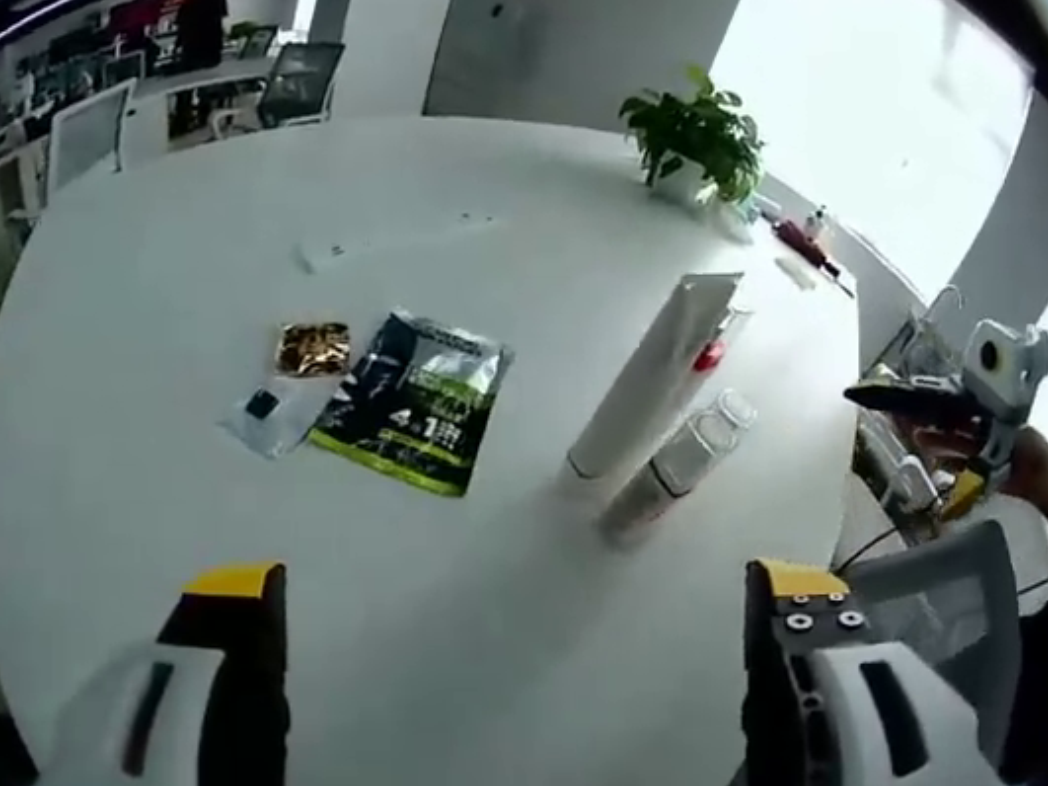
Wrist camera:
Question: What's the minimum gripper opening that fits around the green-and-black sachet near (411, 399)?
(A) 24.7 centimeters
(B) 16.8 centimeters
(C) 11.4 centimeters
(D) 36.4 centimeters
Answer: C

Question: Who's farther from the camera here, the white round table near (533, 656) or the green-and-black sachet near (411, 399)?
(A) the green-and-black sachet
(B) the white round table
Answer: A

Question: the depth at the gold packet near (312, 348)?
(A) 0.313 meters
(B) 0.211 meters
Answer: A

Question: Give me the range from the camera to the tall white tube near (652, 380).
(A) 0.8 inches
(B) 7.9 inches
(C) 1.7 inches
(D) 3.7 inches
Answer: B

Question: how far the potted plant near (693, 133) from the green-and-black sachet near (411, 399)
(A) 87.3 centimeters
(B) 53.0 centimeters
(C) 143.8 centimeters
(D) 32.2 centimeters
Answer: A

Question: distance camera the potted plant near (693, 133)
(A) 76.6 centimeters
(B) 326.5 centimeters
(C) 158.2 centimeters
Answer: A

